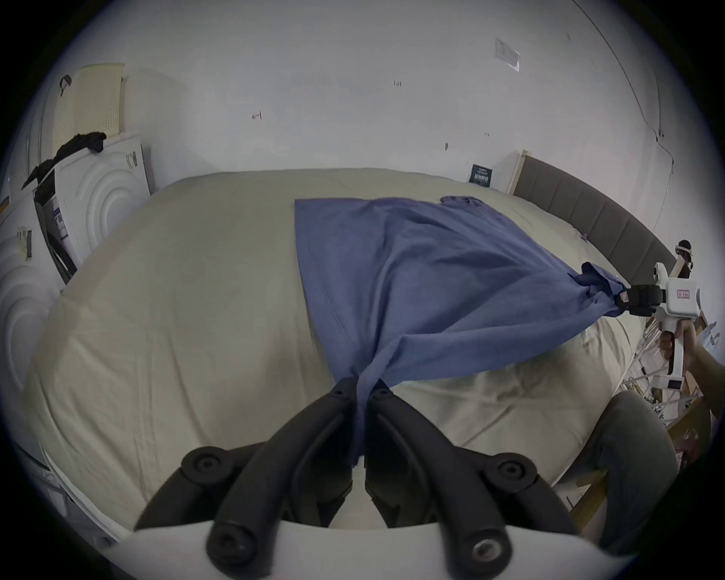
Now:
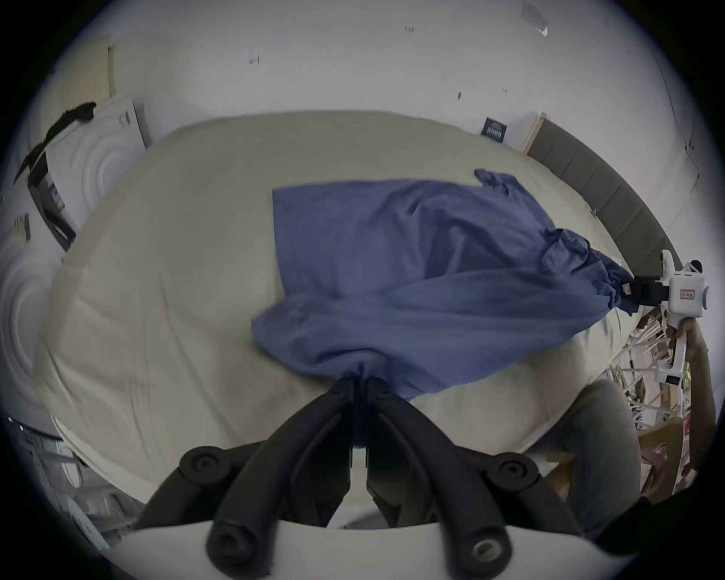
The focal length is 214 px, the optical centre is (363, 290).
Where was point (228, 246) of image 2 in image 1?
[243, 306]
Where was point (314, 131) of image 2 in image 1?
[317, 191]
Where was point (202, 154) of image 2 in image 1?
[208, 208]
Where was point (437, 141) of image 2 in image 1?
[432, 194]
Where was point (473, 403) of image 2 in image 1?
[510, 445]
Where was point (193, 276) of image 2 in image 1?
[207, 336]
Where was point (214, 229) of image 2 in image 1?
[227, 287]
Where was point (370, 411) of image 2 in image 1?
on the gripper
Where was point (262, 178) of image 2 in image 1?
[273, 237]
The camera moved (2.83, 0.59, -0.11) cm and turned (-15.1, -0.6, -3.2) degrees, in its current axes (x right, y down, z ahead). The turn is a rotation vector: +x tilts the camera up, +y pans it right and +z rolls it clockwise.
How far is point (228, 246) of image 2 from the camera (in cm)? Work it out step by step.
Match in image 1: (243, 306)
Lens distortion: too large to triangulate
Estimated depth ≈ 22.6 cm
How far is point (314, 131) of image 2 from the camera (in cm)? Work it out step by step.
Match in image 1: (317, 191)
Lens distortion: too large to triangulate
Estimated depth ≈ 45.9 cm
